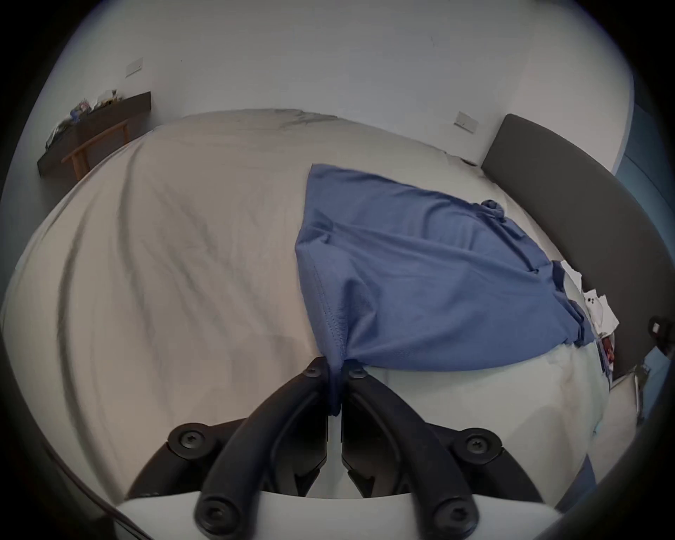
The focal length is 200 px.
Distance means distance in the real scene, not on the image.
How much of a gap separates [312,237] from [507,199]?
101.0 centimetres

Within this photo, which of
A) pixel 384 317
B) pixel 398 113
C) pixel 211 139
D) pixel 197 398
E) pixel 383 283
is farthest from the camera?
pixel 398 113

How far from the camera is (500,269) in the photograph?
0.876 ft

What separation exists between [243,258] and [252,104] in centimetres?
113.9

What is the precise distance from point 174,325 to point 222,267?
70mm

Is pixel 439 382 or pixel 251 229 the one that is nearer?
pixel 439 382

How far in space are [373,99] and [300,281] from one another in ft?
3.765

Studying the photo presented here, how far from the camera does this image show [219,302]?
0.482 ft

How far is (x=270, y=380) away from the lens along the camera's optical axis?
12.0cm

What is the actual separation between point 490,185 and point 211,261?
3.791 ft

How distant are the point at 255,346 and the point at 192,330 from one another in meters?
0.055

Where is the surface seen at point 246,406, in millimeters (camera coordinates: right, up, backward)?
(-61, -90, -104)

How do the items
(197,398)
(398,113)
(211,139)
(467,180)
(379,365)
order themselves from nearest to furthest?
(197,398) < (379,365) < (211,139) < (467,180) < (398,113)

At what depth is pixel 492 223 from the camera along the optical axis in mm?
383

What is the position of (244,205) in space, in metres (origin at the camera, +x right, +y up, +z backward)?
(-0.120, 0.084, -0.232)

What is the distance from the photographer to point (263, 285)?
16.7 cm

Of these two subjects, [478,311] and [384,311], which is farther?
[478,311]

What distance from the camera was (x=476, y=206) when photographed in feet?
1.341

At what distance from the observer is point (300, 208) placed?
250 millimetres

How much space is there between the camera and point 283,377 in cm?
12.4

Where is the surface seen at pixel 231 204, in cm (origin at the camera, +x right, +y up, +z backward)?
(-13.9, 8.7, -22.9)

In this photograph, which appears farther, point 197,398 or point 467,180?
point 467,180

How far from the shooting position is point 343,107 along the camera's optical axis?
0.841 meters
